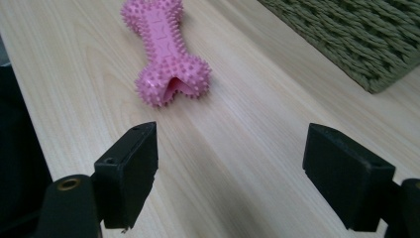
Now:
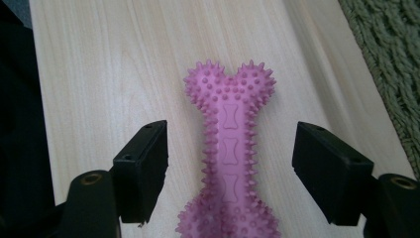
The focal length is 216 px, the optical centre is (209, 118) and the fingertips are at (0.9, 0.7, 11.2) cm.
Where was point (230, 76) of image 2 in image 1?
[152, 4]
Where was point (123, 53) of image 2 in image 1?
[75, 25]
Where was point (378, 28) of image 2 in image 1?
out of view
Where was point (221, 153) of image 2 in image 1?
[159, 54]
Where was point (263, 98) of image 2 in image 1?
[179, 11]
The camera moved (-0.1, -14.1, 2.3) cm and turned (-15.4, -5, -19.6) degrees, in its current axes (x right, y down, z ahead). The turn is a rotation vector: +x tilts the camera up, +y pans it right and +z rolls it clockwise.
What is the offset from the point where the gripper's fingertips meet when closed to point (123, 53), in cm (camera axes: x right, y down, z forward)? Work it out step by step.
Match in image 1: (75, 25)
Lens distortion: small
Corrected for the turn = (75, 25) rotated by (15.4, 5, 19.6) degrees = (130, -93)
Disparity in y = -93 − 53 = -146 px
Pixels from centre = -93 − 118 = -211 px
Depth = (focal length × move down − pixels from centre × move ahead) / disparity = (216 × (-14.1) − (-211) × 2.3) / (-146) = (-3045.6 − (-485.3)) / (-146) = -2560.3 / (-146) = 17.5 cm
Right of the camera = (x − centre x) × depth / focal length = (123 − 209) × 17.5 / 216 = -7.0 cm
Down from the camera = (y − centre y) × depth / focal length = (53 − 118) × 17.5 / 216 = -5.3 cm
Offset = (right, down, depth) − fingertips = (-7.0, -5.3, 17.5) − (0.9, 0.7, 11.2) = (-7.9, -6.0, 6.3) cm
Would the fingertips close on that exact spot? no
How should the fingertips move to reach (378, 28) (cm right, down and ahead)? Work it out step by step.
Match in image 1: out of view, so can't triangulate
Estimated depth ≈ 14.5 cm
Right of the camera ≈ 11.5 cm
Down from the camera ≈ -6.1 cm
Offset = (right, down, depth) − fingertips = (11.5, -6.1, 14.5) − (0.9, 0.7, 11.2) = (10.6, -6.8, 3.3) cm
Would the fingertips close on that exact spot? no
